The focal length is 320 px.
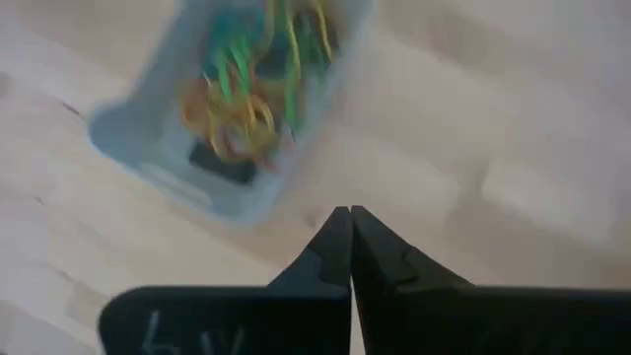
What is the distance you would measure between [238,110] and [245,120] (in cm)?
1.0

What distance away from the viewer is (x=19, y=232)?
29.3cm

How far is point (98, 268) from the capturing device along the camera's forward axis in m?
0.29

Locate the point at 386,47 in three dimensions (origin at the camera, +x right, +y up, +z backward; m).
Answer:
(0.066, 0.117, -0.289)

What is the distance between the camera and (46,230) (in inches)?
11.50

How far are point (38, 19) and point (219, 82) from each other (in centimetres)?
20.0

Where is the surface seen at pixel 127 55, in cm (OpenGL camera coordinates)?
(-17.4, 11.3, -29.8)

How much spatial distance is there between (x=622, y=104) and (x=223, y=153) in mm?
351

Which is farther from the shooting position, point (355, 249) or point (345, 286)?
point (355, 249)

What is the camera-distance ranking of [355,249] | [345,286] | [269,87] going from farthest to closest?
[269,87] > [355,249] > [345,286]

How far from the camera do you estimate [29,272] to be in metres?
0.29

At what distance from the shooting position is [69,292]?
0.29 metres

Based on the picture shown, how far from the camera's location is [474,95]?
0.932 feet

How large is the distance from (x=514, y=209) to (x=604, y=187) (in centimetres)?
8.0

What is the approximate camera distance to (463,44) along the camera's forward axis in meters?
0.29

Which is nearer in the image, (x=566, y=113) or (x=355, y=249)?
(x=355, y=249)

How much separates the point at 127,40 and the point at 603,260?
0.47m

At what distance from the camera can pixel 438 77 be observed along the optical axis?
0.939 ft

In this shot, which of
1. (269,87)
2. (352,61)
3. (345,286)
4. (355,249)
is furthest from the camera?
(352,61)

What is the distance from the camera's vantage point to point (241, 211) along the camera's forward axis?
0.21 metres

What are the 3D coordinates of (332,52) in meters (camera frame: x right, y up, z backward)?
(0.017, 0.109, -0.281)

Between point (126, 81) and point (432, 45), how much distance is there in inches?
11.15
